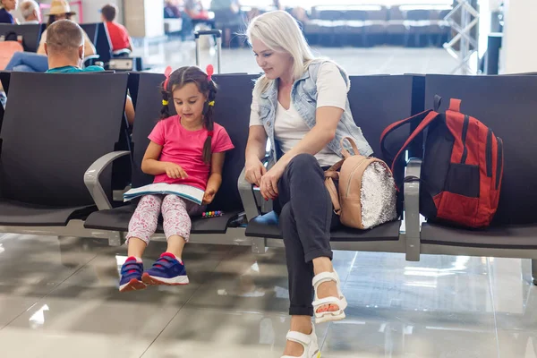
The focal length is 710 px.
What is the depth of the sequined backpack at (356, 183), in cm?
233.8
